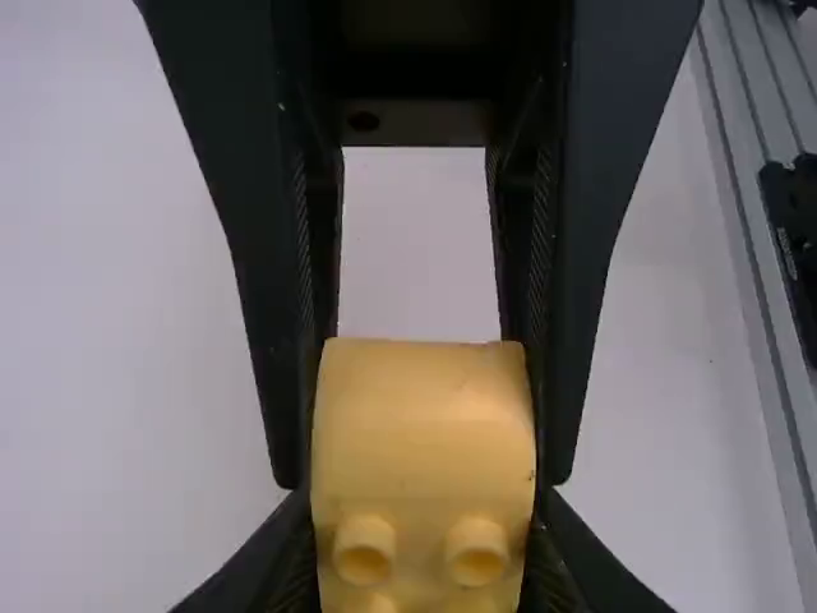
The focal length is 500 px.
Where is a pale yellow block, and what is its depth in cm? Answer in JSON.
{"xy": [424, 447], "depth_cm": 6.9}
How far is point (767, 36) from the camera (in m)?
0.566
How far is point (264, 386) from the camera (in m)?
0.065
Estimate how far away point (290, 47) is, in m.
0.065
